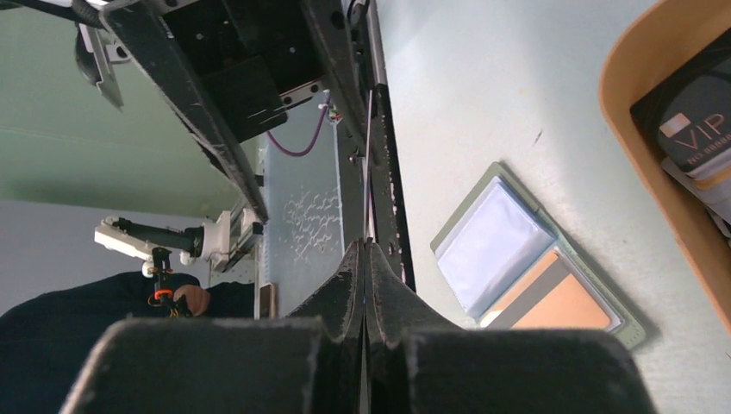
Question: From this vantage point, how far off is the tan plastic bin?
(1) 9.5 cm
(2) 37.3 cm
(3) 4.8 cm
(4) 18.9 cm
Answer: (4)

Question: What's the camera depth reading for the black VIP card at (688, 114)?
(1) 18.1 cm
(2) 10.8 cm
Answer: (1)

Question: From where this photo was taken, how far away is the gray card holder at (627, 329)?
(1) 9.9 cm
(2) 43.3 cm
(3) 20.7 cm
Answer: (3)

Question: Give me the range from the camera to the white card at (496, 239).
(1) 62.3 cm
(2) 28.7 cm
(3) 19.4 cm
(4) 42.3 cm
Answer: (2)

